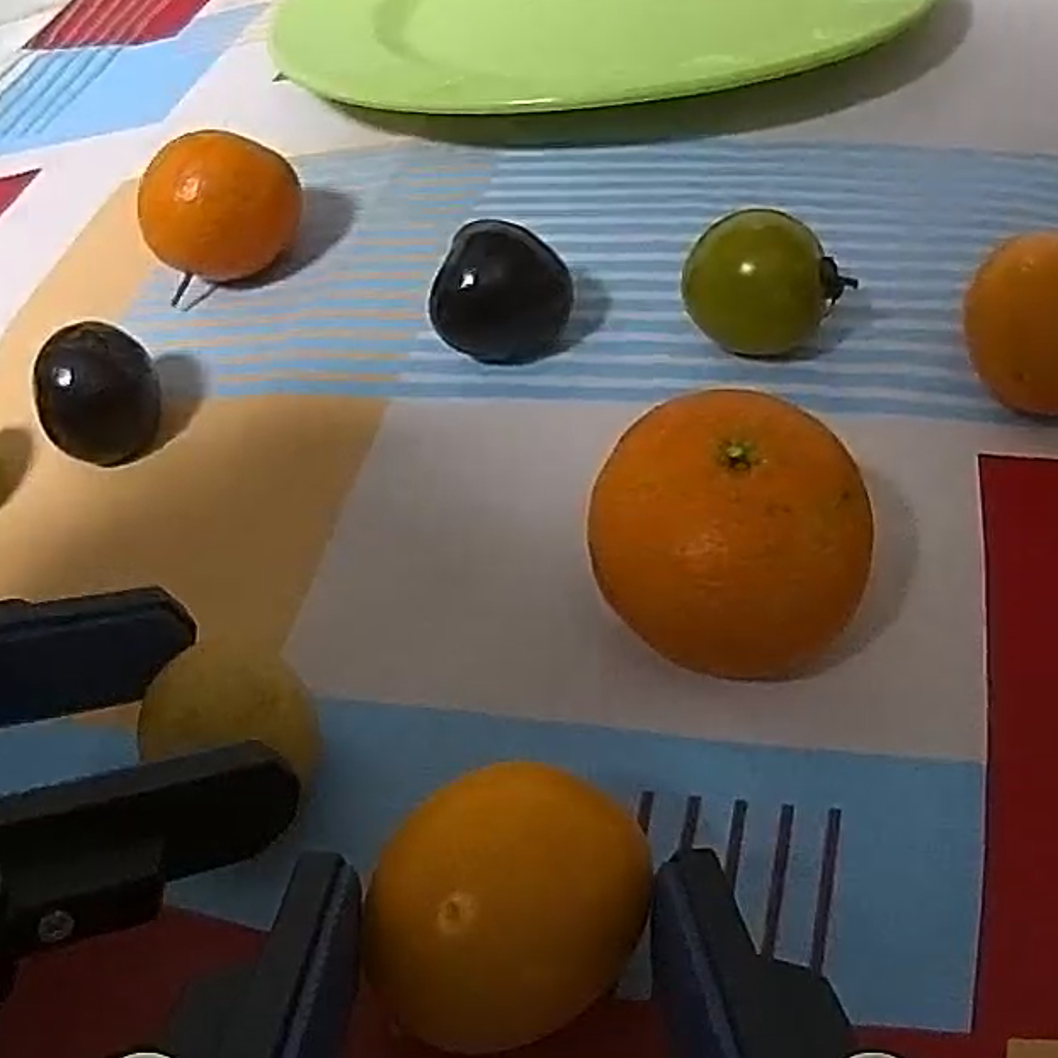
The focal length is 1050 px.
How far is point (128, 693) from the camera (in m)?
0.153
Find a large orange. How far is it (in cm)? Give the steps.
Location: (728, 531)
Endpoints: (585, 534), (875, 534)
Size in the image = 875 - 585 = 290 px
True size: about 4.0 cm
Depth = focal length * true size / size in the image = 1050 * 4.0 / 290 = 14.5 cm
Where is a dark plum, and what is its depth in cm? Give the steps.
Location: (499, 291)
Endpoints: (439, 267), (568, 325)
Size in the image = sqrt((568 - 439)^2 + (325 - 267)^2) = 141 px
True size: about 2.7 cm
Depth = focal length * true size / size in the image = 1050 * 2.7 / 141 = 20.1 cm
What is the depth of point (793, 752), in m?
0.145
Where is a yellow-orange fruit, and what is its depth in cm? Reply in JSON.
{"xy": [504, 900], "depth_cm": 11.0}
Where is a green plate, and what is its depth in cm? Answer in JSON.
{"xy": [604, 2], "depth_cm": 29.7}
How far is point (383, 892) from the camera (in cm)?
11.6
